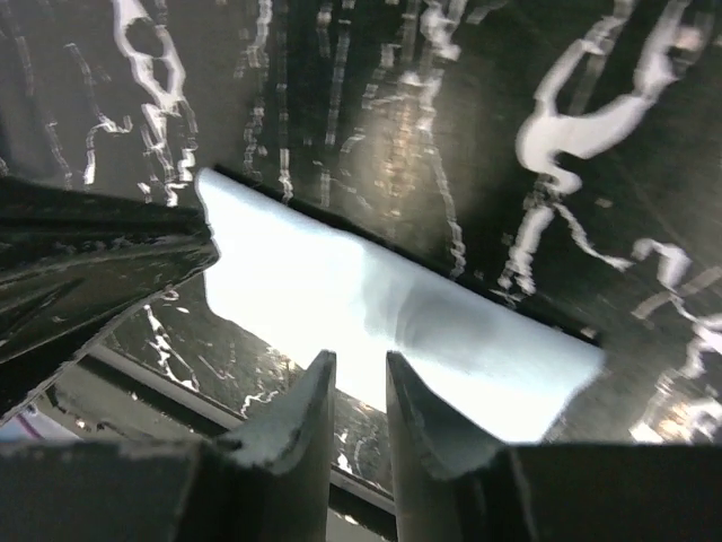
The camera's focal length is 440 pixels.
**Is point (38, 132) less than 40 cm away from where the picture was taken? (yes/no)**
yes

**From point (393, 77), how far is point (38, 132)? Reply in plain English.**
The distance separating point (393, 77) and point (38, 132) is roughly 18 cm.

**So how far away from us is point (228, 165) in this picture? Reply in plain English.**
Point (228, 165) sits 15 cm from the camera.

